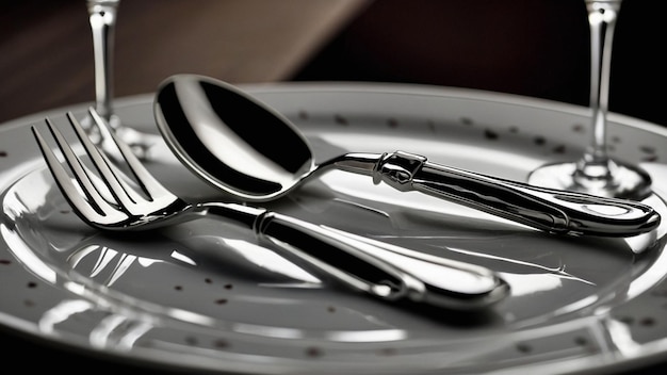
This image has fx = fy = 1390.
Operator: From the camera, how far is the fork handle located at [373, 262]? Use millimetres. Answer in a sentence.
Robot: In this image, the depth of the fork handle located at [373, 262] is roughly 456 millimetres.
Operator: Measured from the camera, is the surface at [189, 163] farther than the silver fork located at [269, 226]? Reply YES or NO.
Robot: YES.
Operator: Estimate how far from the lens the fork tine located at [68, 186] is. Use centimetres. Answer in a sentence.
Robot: From the lens, the fork tine located at [68, 186] is about 52.0 centimetres away.
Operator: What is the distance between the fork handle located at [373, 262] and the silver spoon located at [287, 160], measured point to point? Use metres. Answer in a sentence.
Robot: From the fork handle located at [373, 262] to the silver spoon located at [287, 160] it is 0.123 metres.
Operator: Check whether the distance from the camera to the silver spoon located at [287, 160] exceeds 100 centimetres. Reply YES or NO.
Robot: NO.
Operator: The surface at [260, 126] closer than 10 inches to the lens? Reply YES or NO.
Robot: NO.
